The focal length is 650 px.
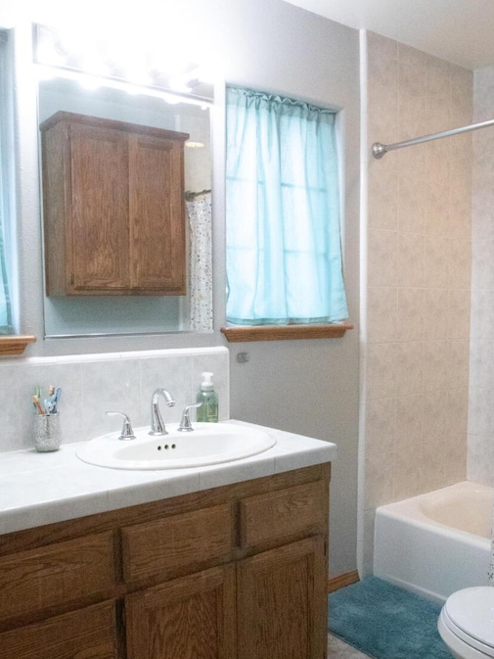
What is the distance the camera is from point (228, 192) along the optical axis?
2457mm

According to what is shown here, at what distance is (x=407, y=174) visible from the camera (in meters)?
3.02

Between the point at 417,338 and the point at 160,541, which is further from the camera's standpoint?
the point at 417,338

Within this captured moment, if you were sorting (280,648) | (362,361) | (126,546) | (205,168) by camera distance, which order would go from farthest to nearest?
(362,361), (205,168), (280,648), (126,546)

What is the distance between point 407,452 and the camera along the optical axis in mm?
3072

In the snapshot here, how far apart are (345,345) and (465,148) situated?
1282mm

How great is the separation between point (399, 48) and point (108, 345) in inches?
75.3

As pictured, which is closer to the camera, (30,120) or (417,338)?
(30,120)

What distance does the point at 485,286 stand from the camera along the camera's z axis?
131 inches

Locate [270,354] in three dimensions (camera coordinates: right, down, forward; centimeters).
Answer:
(9, 10, 257)

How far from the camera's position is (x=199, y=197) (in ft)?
7.64

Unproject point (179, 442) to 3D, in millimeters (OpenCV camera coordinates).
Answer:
(-215, 359, 2071)

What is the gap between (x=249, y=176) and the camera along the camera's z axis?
250 cm

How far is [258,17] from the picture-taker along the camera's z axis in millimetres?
2488

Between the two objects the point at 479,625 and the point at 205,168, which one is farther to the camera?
the point at 205,168

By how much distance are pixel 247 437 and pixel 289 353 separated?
0.60 metres

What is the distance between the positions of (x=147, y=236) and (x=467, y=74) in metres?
2.06

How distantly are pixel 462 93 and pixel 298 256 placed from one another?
1.39m

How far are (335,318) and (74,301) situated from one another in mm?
1141

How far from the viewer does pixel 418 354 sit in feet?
10.2

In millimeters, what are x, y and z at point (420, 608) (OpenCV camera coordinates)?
(719, 1157, 2645)

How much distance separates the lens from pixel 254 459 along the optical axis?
183cm

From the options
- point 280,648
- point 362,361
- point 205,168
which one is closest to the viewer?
point 280,648
